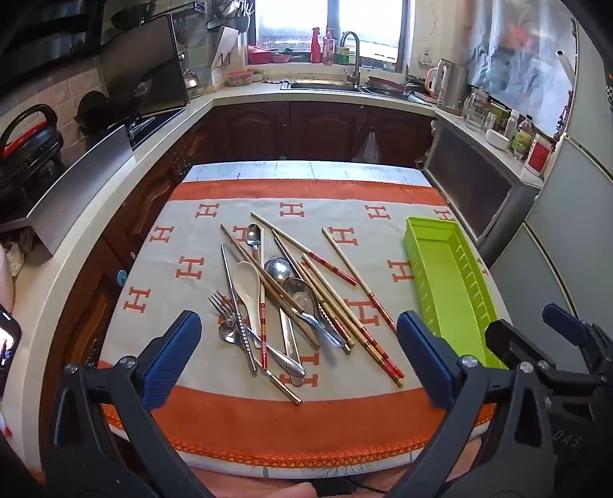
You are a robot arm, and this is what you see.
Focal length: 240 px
What's the distance to pixel column 215, row 314 from the camera position (mm)?
approximately 297 mm
Where along the depth axis is pixel column 384, row 250, counting from the camera (mm)?
approximately 387 mm
Give me the direct distance from pixel column 420, row 316 to pixel column 105, row 311. Answer in mm.
approximately 557 mm
Say how far pixel column 384, row 250 is from pixel column 215, row 314. Answer in mm.
approximately 288 mm
